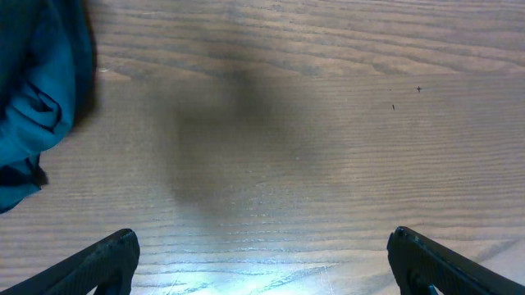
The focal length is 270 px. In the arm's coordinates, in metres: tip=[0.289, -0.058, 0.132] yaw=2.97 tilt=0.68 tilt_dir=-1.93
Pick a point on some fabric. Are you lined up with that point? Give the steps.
Fabric: pixel (46, 61)
Spot straight below the gripper: (238, 220)
Error right in the image ≈ -0.142 m
Error up in the image ≈ 0.110 m
Image right, in the arm's axes = (cos(yaw), sin(yaw)) = (cos(2.97), sin(2.97)) = (-0.985, 0.171)
Image up, in the arm's axes = (-sin(yaw), cos(yaw)) = (-0.171, -0.985)
Move = error right × image right + error up × image up = -0.142 × (-0.985, 0.171) + 0.110 × (-0.171, -0.985) = (0.121, -0.133) m
Target = tip + move = (0.289, -0.058) + (0.121, -0.133) = (0.410, -0.191) m
Distance to move = √(0.121² + (-0.133)²) = 0.180 m
Lined up (within 0.02 m)? 0.180 ≥ 0.02, so no
